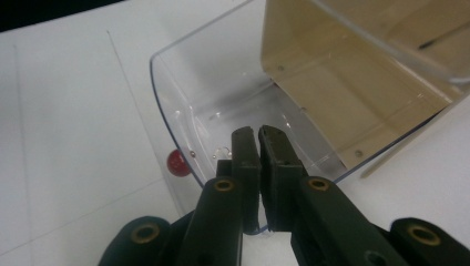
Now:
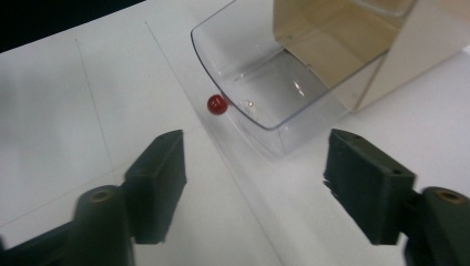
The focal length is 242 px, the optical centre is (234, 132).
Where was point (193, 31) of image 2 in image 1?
[155, 58]
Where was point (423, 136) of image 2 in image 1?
[443, 213]
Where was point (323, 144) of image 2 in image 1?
hidden
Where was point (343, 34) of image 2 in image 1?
[345, 71]
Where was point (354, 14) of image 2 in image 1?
[357, 47]
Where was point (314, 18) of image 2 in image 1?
[311, 47]
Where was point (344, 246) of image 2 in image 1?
out of view
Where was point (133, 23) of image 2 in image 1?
[92, 32]
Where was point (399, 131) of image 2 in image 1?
[413, 203]
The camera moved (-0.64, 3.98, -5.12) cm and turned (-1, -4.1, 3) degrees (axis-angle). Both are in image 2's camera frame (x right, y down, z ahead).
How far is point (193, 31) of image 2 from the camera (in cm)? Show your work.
Same point in image 1: (155, 58)
Lens distortion: small
Corrected for the turn = (155, 58) rotated by (1, 4.1, -3) degrees = (170, 59)
Parallax in y = 59 - 31 = 28 px
Pixels from centre = 59 - 132 = -73 px
Depth = (focal length * move down - pixels from centre * move ahead) / parallax = (242 * 3.98 - (-73) * (-5.12)) / 28 = (963.16 - 373.76) / 28 = 589.4 / 28 = 21.1 cm
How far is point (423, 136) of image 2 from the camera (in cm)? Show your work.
Same point in image 1: (443, 213)
Lens distortion: small
Corrected for the turn = (443, 213) rotated by (1, 4.1, -3) degrees = (478, 202)
Parallax in y = 202 - 136 = 66 px
Pixels from centre = 202 - 132 = 70 px
Depth = (focal length * move down - pixels from centre * move ahead) / parallax = (242 * 3.98 - 70 * (-5.12)) / 66 = (963.16 - (-358.4)) / 66 = 1321.56 / 66 = 20.0 cm
